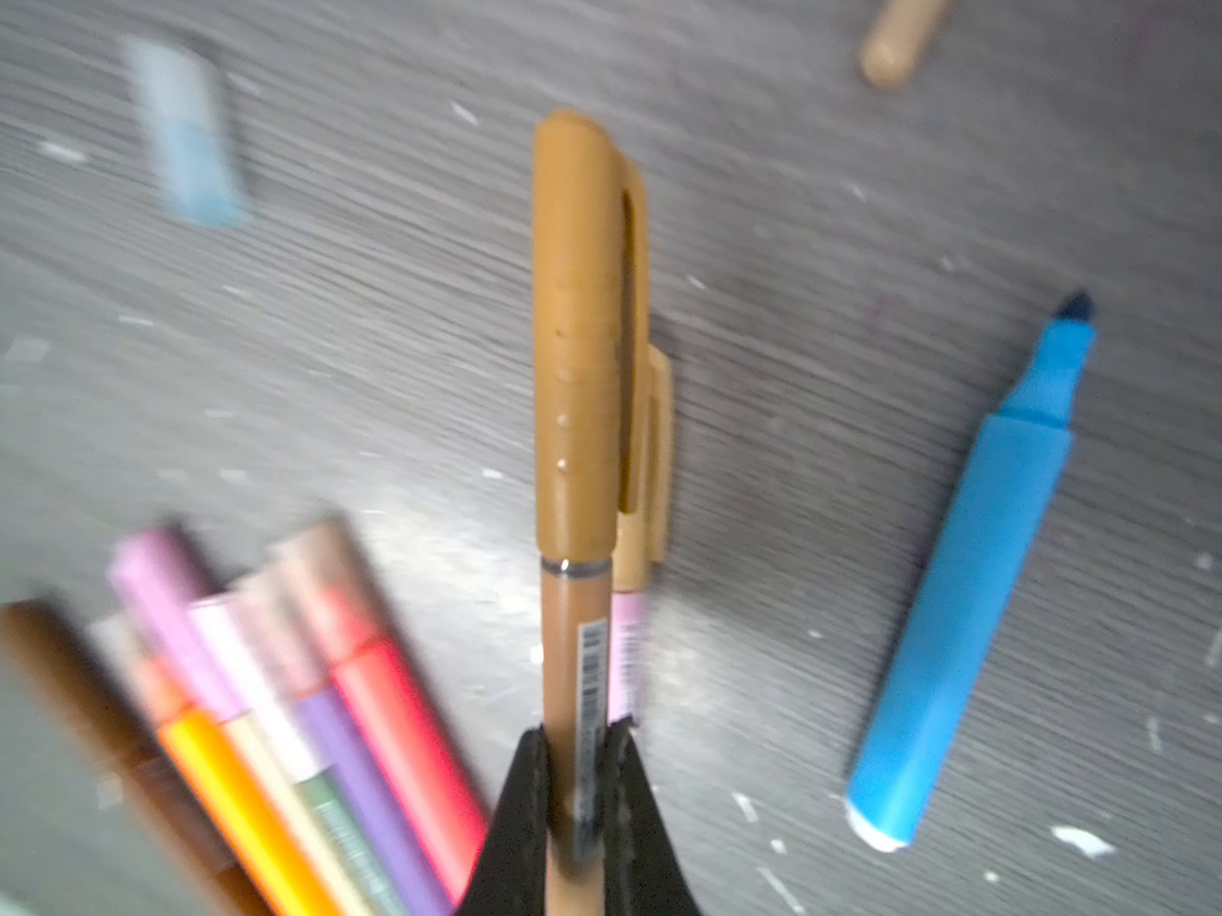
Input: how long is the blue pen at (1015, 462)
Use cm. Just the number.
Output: 12.2
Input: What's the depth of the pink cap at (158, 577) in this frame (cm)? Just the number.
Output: 15.1
